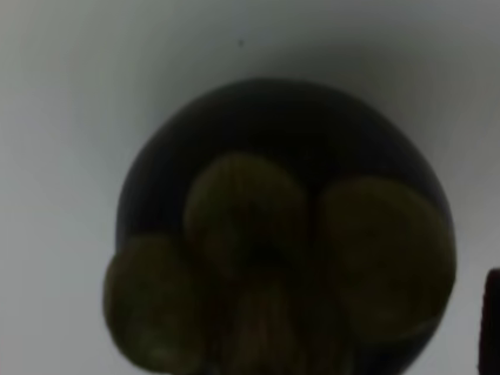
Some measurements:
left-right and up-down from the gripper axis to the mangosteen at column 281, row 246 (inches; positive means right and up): (+0.3, +0.3)
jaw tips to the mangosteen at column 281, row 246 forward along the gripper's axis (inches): 0.4
